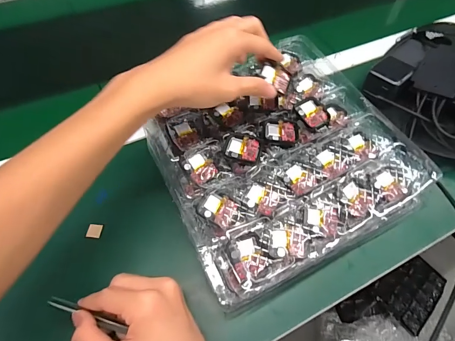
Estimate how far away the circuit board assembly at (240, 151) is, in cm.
36.2
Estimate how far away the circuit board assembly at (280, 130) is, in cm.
38.0
